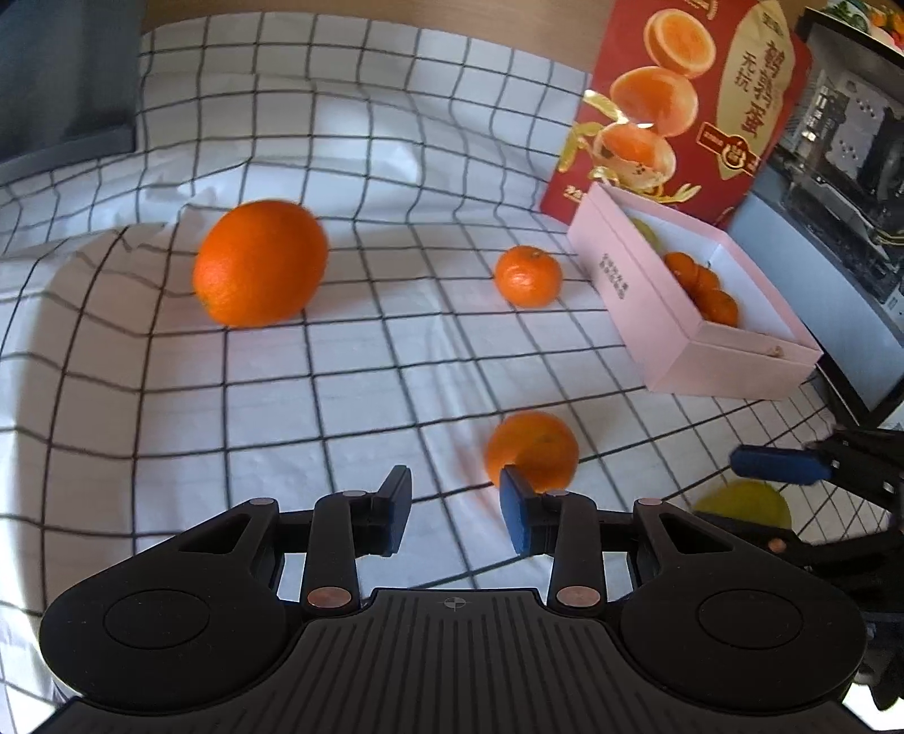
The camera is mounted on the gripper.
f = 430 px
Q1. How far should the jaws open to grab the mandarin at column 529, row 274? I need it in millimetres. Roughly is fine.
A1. 46 mm

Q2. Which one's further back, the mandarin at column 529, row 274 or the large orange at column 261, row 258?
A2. The mandarin

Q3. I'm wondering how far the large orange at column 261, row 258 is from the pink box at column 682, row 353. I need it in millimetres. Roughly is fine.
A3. 249 mm

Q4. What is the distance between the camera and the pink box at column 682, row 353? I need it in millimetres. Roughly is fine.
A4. 243 mm

